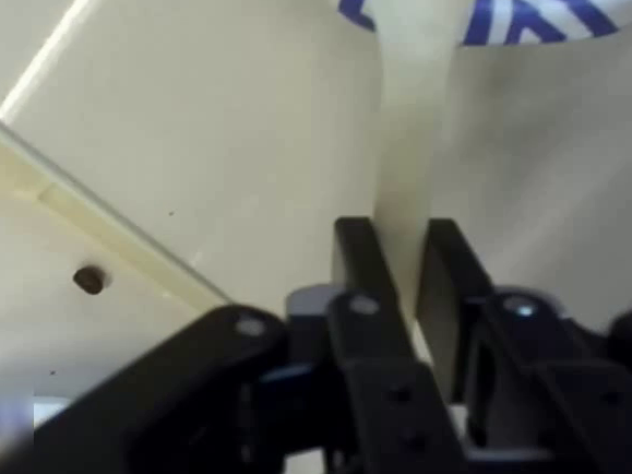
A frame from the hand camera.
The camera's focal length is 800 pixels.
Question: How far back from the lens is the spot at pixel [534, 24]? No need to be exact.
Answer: Approx. 18 cm

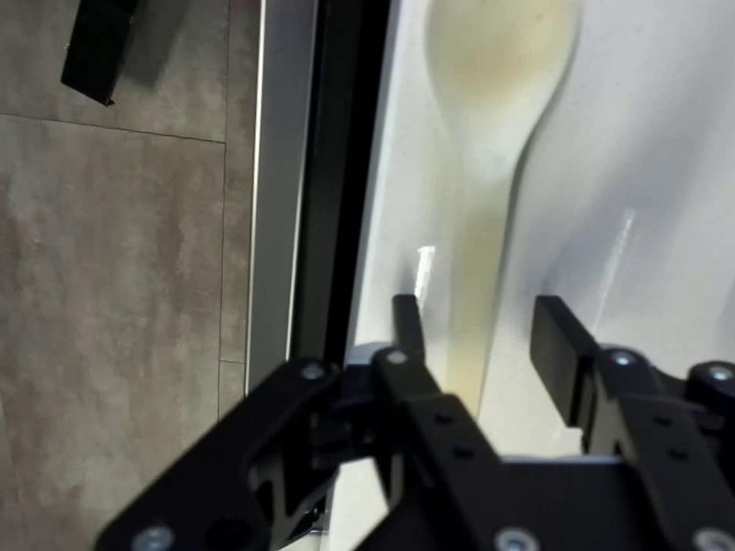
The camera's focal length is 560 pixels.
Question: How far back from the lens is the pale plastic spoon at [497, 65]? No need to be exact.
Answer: Approx. 14 cm

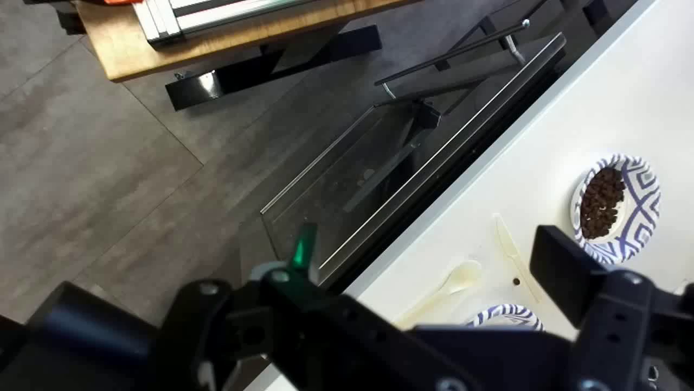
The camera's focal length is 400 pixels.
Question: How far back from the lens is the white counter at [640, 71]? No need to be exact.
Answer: Approx. 54 cm

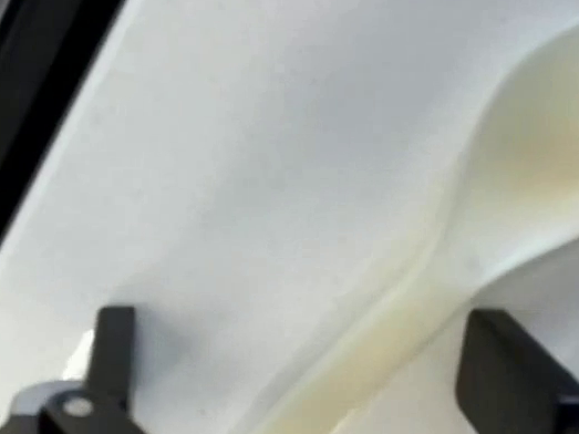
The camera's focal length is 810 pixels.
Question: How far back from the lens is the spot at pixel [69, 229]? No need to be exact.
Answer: Approx. 15 cm

